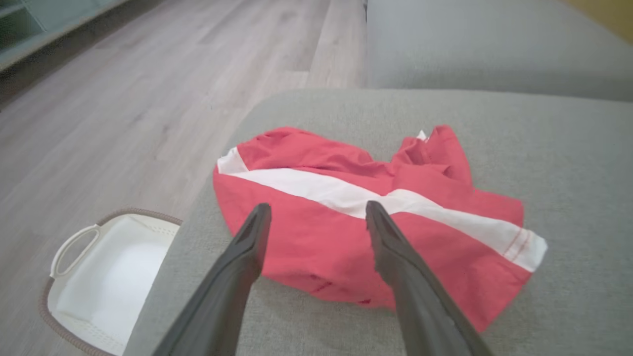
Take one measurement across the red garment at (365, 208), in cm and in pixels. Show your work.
Real size ≈ 24.7 cm
Edges: (212, 177), (547, 245)
Size in pixels = √((547 − 212)² + (245 − 177)²) = 342 px
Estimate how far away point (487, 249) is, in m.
0.141
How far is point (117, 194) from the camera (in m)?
0.755
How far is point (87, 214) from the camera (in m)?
0.713
